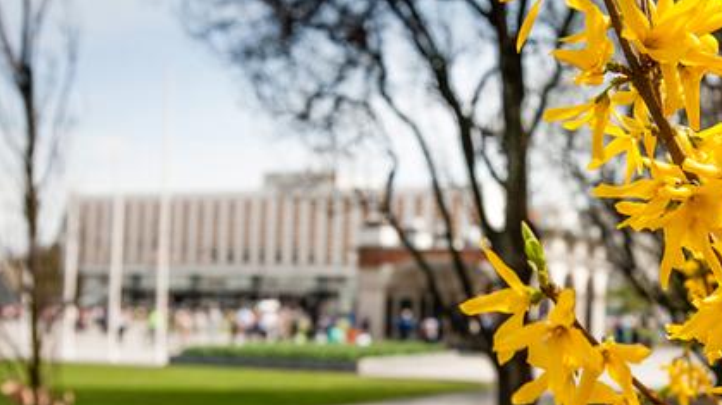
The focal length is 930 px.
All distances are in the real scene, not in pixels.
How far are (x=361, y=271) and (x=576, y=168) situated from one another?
36.3 m

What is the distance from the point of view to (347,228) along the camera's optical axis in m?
78.1

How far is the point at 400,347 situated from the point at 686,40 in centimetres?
3028

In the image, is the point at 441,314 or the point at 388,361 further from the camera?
the point at 388,361

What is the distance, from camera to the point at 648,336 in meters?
23.9

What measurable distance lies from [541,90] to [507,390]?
288 centimetres

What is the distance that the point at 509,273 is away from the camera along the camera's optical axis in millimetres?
1048

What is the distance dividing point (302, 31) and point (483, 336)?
3.66 meters

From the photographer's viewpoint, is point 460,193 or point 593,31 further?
point 460,193

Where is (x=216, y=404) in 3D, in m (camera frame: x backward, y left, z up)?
(-17.43, 2.59, -3.67)

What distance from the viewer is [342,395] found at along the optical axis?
1931 centimetres

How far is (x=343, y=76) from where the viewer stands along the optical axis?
376 inches

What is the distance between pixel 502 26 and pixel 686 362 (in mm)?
4685

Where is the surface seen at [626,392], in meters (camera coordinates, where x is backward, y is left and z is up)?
(-1.09, -0.32, -0.23)

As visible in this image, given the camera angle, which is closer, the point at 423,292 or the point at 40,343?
the point at 40,343

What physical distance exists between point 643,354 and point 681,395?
6.95 feet

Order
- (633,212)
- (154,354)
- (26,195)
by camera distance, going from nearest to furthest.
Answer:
1. (633,212)
2. (26,195)
3. (154,354)

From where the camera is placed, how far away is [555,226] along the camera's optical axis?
16.0 m

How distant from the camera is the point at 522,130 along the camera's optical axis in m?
8.50

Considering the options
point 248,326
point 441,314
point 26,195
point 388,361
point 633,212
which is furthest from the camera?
point 248,326

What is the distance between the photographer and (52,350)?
4.92m

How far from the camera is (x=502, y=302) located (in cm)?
107

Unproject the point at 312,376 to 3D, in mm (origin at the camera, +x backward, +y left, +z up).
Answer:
(-24051, 1193, -4433)
